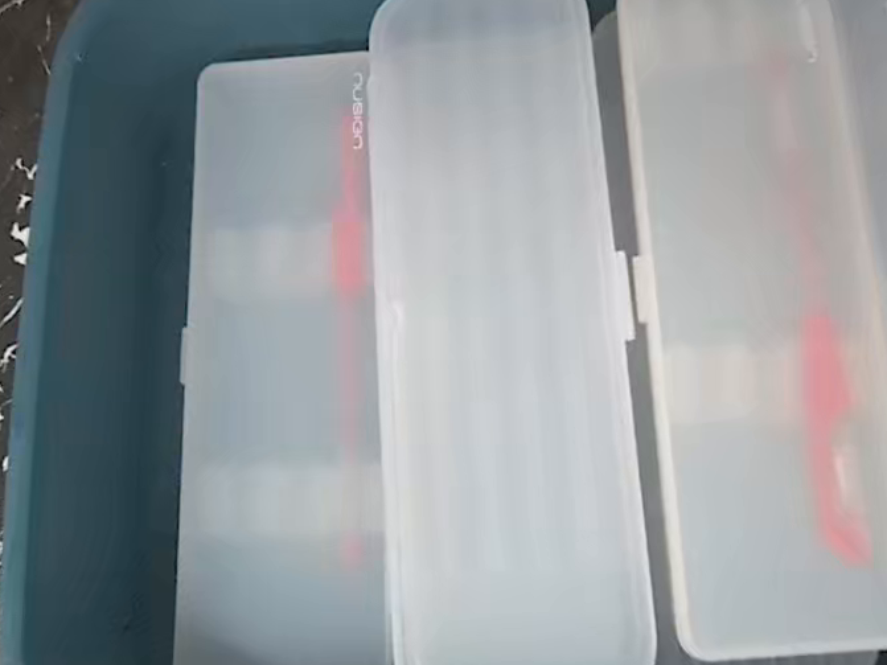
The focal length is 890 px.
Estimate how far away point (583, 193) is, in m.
0.279
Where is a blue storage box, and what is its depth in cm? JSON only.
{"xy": [74, 251], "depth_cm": 26.9}
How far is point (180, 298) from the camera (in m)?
0.302
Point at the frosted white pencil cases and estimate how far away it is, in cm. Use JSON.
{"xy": [513, 364], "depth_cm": 27.0}
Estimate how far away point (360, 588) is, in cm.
26.9
